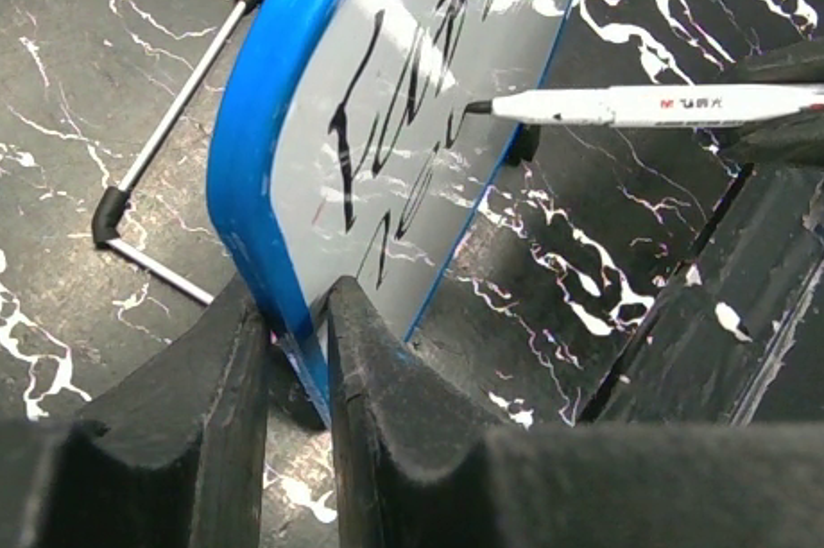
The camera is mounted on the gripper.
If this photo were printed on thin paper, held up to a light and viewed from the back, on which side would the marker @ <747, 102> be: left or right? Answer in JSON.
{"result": "left"}
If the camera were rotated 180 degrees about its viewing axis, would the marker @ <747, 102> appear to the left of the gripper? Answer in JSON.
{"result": "yes"}
